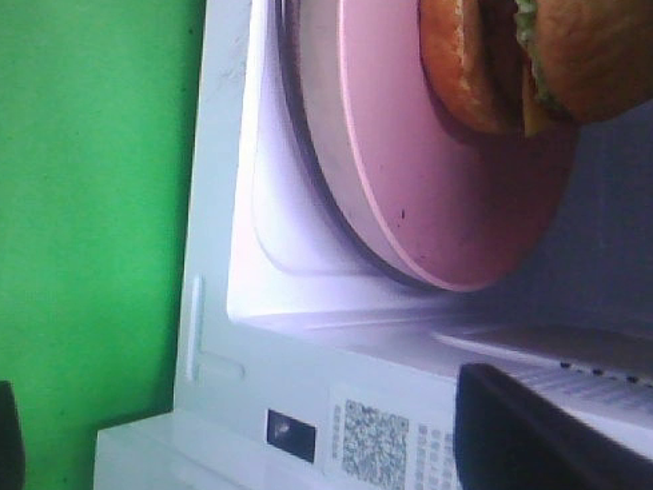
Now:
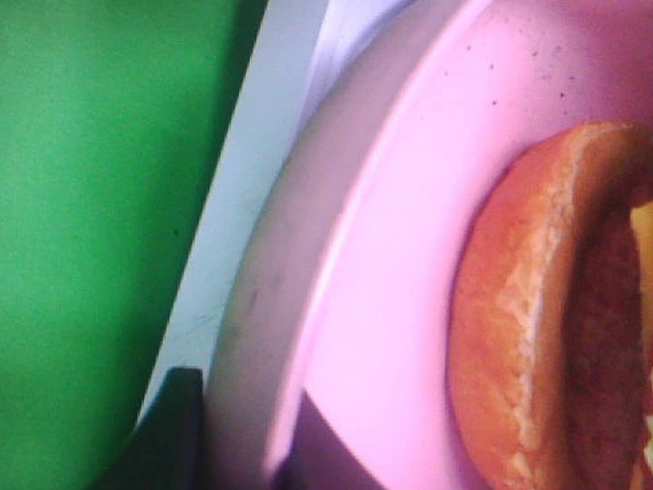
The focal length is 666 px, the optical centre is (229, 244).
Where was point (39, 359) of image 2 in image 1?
[102, 136]
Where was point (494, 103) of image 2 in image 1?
out of view
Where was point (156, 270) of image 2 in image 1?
[182, 64]
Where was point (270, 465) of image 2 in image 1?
moved
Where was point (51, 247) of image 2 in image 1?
[95, 43]
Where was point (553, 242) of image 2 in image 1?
out of view
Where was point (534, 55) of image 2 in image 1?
out of view
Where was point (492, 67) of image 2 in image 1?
out of view
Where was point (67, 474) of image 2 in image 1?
[139, 230]
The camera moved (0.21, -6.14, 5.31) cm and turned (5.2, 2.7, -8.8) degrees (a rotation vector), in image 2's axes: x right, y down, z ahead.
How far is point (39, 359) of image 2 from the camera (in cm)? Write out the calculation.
In image 1: (102, 136)
Lens distortion: small
Without the rotation = (102, 136) rotated by (-5.2, -2.7, 8.8) degrees = (84, 176)
Shift in y = 176 - 359 = -183 px
Pixels from centre = 176 - 244 = -68 px
Depth = (focal length * move down - pixels from centre * move ahead) / shift = (666 * (-6.14) - (-68) * 5.31) / (-183) = (-4089.24 - (-361.08)) / (-183) = -3728.16 / (-183) = 20.4 cm
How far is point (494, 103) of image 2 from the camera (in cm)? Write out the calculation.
In image 1: out of view, so can't triangulate
Depth by eye: about 15.3 cm
